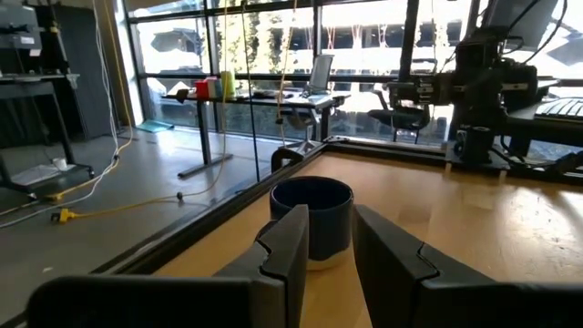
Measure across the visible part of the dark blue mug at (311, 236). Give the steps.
Real span ≈ 12.9 cm
Opposite edges: (311, 177), (311, 269)
Span in the image = 269 - 177 = 92 px
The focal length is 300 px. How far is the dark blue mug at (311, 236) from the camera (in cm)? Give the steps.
Depth = focal length × real span / span in the image = 300 × 12.9 / 92 = 42.1 cm
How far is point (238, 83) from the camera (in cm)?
262.2
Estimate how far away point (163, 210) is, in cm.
221.1
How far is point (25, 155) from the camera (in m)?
3.018
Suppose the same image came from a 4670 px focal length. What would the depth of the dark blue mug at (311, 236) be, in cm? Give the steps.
Depth = focal length × real span / span in the image = 4670 × 12.9 / 92 = 654.8 cm
